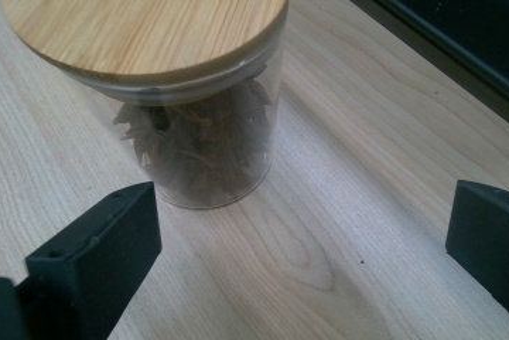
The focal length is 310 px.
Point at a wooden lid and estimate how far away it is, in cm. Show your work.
Pixel: (122, 41)
Opposite edges: (26, 42), (266, 42)
Apparent span = 266 − 26 = 240 px
True span ≈ 5.0 cm
Distance = focal length × true span ÷ apparent span = 310 × 5.0 ÷ 240 = 6.5 cm
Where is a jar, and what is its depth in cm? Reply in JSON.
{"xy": [180, 57], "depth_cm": 6.3}
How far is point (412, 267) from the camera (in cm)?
13.2
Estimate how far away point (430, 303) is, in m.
0.126
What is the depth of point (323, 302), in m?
0.124
